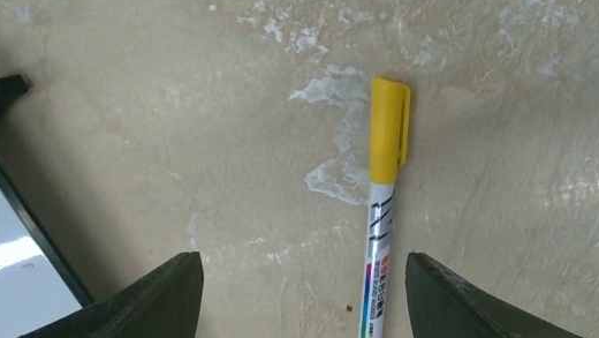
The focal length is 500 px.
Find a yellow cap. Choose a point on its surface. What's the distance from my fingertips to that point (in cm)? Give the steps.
Where the fingertips would meet: pixel (302, 268), depth ~ 14.8 cm
Yellow cap: pixel (389, 92), depth ~ 18.9 cm
Forward = object depth - fingertip depth = 18.9 - 14.8 = 4.1 cm
Right of the fingertips ~ 3.3 cm
Down from the fingertips ~ -5.9 cm
Straight-line distance = sqrt(forward**2 + right**2 + down**2) = sqrt(4.1**2 + 3.3**2 + (-5.9)**2) = 7.9 cm
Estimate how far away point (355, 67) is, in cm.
19.8
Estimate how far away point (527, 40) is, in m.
0.179
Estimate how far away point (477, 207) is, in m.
0.202
